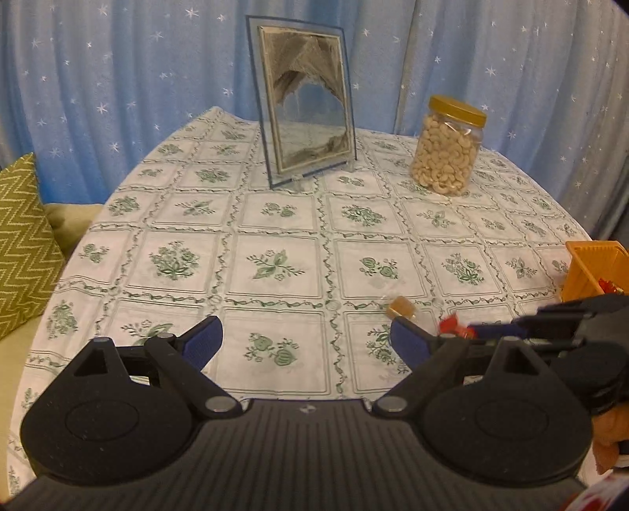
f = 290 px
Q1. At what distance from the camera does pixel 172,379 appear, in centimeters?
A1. 6.8 centimeters

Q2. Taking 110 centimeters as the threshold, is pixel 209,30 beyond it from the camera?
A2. nope

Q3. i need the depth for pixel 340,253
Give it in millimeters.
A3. 292 millimeters

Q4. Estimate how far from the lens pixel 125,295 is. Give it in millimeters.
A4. 227 millimeters

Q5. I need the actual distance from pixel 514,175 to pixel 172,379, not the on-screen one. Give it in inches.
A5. 27.7 inches

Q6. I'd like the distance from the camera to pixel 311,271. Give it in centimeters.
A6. 27.1 centimeters

